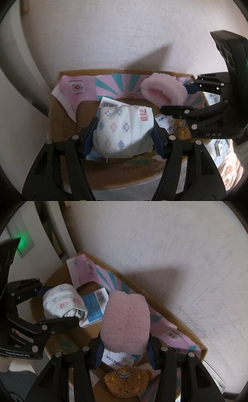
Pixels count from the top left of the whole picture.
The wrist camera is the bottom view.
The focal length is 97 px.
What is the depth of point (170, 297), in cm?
12.1
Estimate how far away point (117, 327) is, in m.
0.102
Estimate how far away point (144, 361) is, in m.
0.176
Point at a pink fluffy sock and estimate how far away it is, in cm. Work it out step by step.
Position in the image: (125, 320)
Endpoints: (102, 319), (149, 326)
Size in pixels = √((149 - 102)² + (326 - 319)²) = 48 px
True size ≈ 5.4 cm
Distance = focal length · true size / size in pixels = 97 · 5.4 / 48 = 10.9 cm
